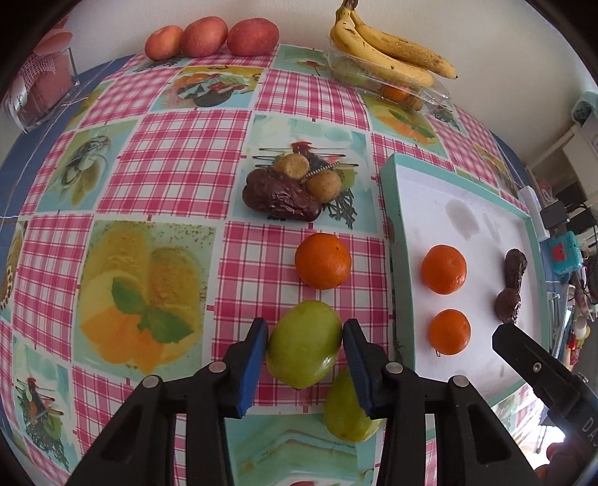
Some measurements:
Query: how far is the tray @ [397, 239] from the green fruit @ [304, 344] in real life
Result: Just about 104 millimeters.
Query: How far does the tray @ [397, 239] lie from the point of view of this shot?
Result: 160 millimeters or so.
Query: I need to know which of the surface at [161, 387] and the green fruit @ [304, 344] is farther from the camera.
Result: The green fruit @ [304, 344], it's more distant.
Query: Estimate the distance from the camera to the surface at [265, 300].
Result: It's about 146 millimeters away.
